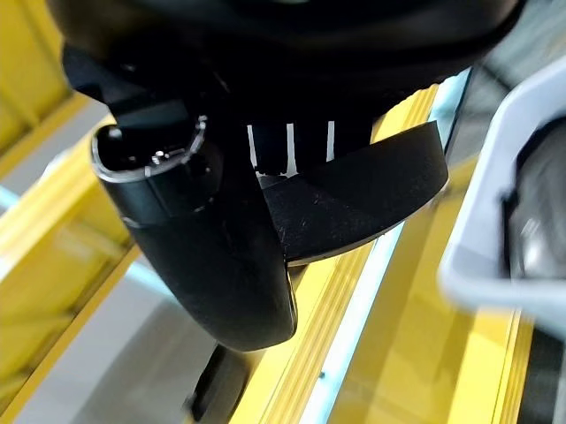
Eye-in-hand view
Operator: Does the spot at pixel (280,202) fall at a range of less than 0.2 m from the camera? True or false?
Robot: True.
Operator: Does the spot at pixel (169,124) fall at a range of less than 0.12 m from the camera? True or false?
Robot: True.
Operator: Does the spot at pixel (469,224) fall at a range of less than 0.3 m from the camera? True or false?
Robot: False.
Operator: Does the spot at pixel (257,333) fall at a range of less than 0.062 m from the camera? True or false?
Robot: False.
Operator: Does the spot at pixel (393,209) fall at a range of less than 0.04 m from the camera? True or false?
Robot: False.
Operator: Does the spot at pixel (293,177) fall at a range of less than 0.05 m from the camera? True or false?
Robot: False.
